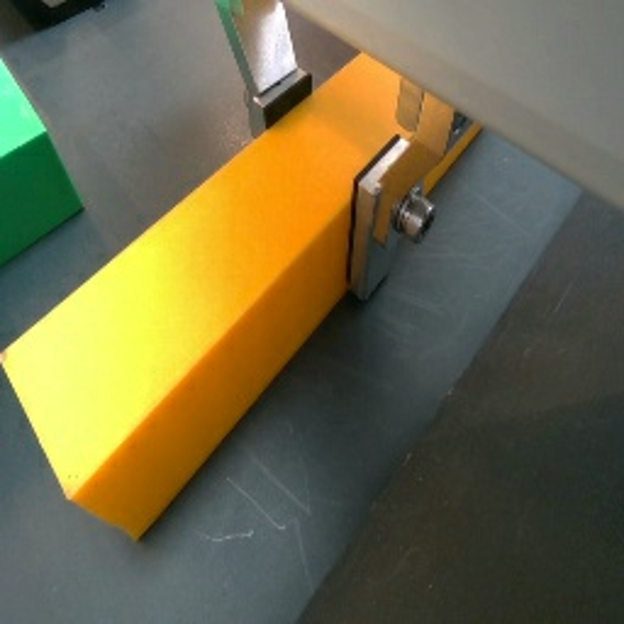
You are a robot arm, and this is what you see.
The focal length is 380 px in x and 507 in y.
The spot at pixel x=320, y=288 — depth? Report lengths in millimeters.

about 121 millimeters

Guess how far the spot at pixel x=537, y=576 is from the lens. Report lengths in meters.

about 0.068 meters

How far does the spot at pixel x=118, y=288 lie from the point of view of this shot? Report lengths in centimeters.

about 9.8 centimeters

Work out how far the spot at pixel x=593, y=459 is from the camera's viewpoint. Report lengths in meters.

about 0.076 meters

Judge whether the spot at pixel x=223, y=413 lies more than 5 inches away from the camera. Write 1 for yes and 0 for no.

0

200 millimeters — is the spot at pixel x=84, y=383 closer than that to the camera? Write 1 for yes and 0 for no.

1

